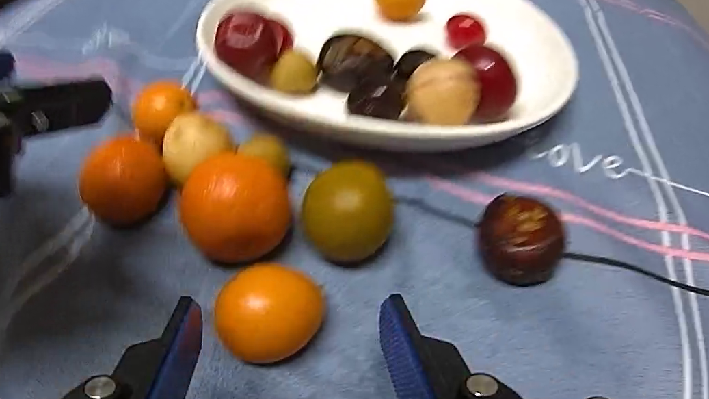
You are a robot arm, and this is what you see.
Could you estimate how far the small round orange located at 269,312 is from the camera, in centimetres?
Roughly 13.7 cm.

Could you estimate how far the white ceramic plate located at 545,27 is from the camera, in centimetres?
Roughly 24.8 cm.

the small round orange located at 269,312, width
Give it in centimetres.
Somewhere near 3.6 cm.

